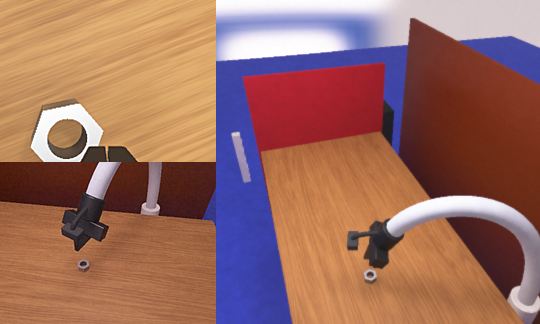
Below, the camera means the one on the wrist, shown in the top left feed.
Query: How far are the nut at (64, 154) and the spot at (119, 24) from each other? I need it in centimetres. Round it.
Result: Best guess: 9 centimetres.
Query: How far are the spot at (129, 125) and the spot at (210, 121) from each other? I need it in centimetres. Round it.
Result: Best guess: 6 centimetres.
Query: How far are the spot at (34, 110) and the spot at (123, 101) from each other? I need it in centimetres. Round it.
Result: Best guess: 6 centimetres.
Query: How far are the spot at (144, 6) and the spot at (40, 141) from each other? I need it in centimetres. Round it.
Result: Best guess: 11 centimetres.
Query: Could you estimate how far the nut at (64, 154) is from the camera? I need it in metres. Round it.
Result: Somewhere near 0.18 metres.
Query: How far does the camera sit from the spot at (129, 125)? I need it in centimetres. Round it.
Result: The spot at (129, 125) sits about 21 centimetres away.
